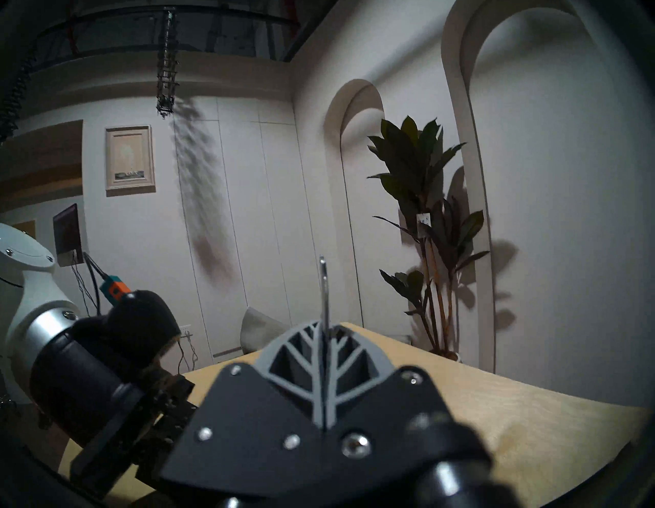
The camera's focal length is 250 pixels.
If I'm looking through this camera, how far away is the surface at column 377, row 271?
Approximately 220 cm
Work out how far the surface at column 149, row 257 is from the camera's viewpoint.
Approximately 196 cm
Estimate depth: the surface at column 143, row 42.
Approximately 307 cm
Which one is closer up, the surface at column 235, row 50 or the surface at column 531, row 156?
The surface at column 531, row 156
